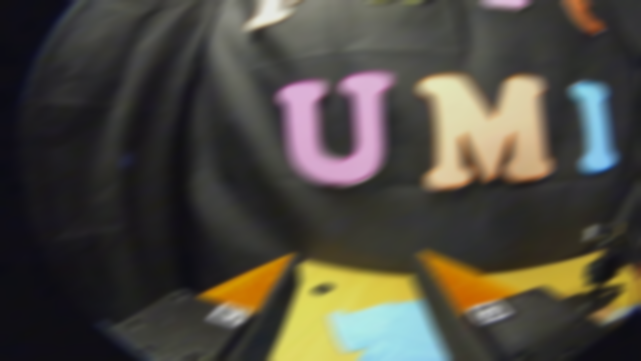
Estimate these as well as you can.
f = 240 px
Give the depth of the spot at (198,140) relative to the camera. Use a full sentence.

In camera coordinates, the spot at (198,140) has a depth of 70.7 centimetres.

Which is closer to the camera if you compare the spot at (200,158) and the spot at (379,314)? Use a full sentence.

Weighing the spot at (200,158) against the spot at (379,314) for camera distance, the nearer is the spot at (379,314).

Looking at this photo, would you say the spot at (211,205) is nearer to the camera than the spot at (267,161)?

No.

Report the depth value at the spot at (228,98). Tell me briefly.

The spot at (228,98) sits 63.9 centimetres from the camera.

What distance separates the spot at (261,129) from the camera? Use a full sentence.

The spot at (261,129) appears at a camera distance of 61.2 centimetres.

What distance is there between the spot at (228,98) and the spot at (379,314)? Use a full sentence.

Measured in 3D, the distance from the spot at (228,98) to the spot at (379,314) is 78.1 centimetres.

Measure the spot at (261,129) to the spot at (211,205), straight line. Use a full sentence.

Going straight from the spot at (261,129) to the spot at (211,205) covers 35.6 centimetres.

